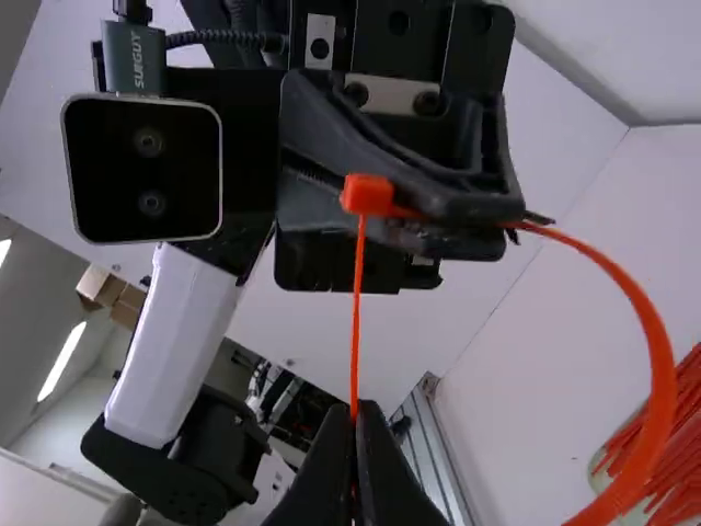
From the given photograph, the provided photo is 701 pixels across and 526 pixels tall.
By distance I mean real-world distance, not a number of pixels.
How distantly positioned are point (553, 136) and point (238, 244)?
74.4 centimetres

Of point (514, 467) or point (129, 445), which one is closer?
point (129, 445)

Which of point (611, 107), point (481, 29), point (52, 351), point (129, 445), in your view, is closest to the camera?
point (481, 29)

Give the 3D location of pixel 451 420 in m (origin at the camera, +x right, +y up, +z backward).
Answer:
(0.188, -0.287, -0.809)

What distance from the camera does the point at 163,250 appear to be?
0.249 meters

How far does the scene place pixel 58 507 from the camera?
3311 mm

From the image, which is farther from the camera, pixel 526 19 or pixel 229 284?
pixel 526 19

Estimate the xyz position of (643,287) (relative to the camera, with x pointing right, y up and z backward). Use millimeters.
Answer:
(399, -27, -583)

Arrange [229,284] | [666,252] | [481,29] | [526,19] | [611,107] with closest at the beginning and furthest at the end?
[481,29]
[229,284]
[666,252]
[526,19]
[611,107]

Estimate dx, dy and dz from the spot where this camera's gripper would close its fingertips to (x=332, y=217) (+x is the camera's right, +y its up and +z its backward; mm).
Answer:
(-5, 47, -10)

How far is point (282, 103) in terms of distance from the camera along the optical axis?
0.127 metres

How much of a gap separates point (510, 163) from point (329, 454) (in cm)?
7.0

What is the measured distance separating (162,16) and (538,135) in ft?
2.264

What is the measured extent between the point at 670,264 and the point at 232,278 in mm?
582

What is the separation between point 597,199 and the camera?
0.775 metres

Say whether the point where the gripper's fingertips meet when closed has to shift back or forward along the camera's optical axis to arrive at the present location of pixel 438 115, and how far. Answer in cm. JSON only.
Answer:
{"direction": "forward", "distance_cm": 2.9}

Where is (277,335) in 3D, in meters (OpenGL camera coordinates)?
(-0.154, -0.140, -0.891)

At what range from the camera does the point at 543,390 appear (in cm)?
64.2

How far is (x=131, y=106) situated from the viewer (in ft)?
0.388

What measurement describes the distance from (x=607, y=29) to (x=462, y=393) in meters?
0.644

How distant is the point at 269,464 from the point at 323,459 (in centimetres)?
35.9

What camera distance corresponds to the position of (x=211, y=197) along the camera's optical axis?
0.450ft

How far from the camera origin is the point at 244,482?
34.9 centimetres

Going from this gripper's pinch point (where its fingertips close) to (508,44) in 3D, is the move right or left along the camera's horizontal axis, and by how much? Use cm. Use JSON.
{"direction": "right", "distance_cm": 4.6}

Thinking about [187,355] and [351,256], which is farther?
[187,355]

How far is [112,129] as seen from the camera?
11.8cm

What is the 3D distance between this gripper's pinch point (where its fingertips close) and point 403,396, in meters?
0.886
